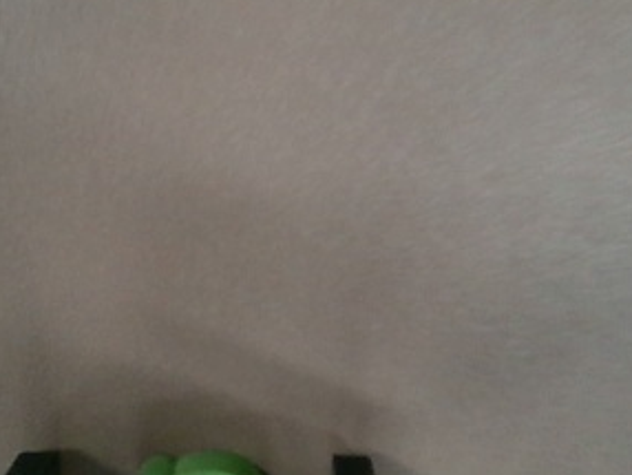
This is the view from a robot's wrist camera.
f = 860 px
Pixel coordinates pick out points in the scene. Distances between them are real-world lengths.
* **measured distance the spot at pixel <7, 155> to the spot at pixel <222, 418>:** 0.060m
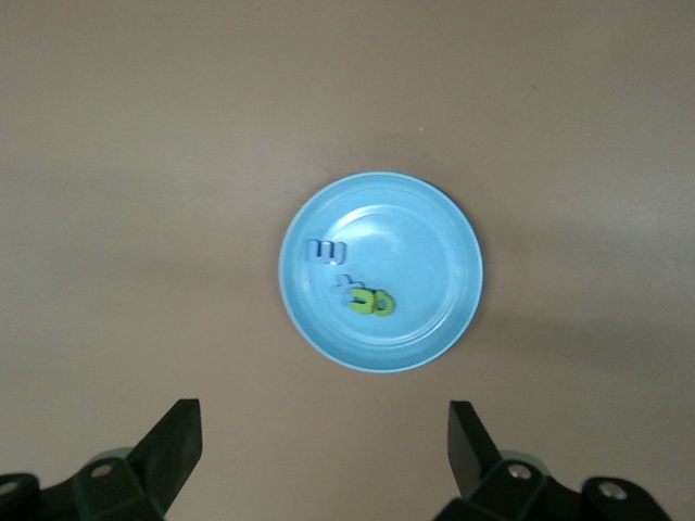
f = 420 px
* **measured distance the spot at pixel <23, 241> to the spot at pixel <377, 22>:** 0.477m
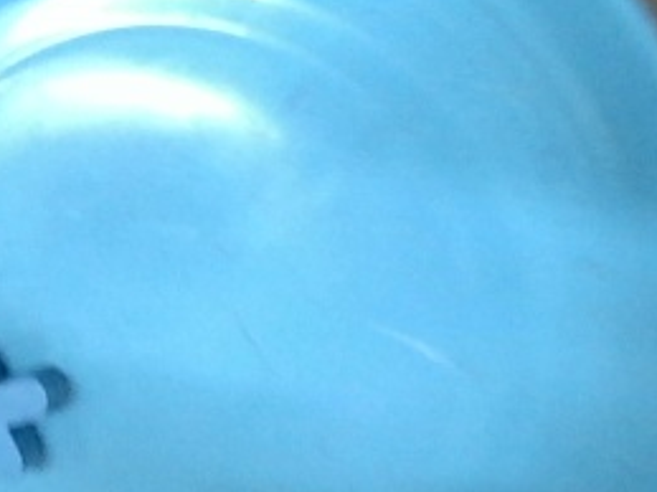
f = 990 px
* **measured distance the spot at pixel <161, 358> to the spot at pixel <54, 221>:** 0.033m
